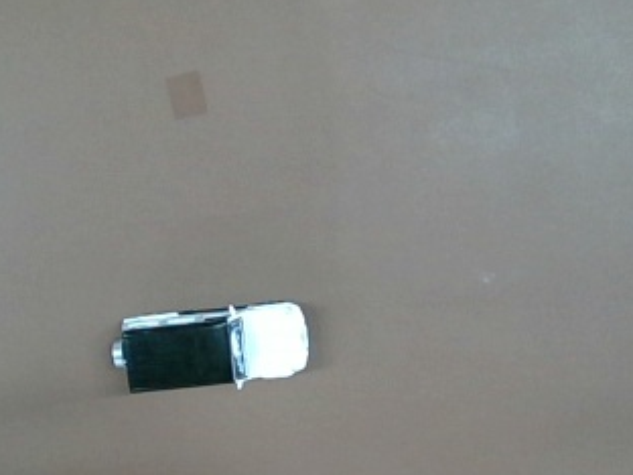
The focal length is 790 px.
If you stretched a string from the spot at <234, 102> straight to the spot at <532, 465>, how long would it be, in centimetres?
33.7 centimetres or so.

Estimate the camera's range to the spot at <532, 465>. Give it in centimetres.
About 57.2 centimetres.

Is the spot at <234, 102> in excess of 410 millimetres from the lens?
Yes.

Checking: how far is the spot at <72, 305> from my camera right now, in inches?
Close to 21.7 inches.

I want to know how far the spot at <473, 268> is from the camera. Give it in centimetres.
Roughly 56.5 centimetres from the viewpoint.

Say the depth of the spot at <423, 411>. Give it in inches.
It's roughly 22.3 inches from the lens.

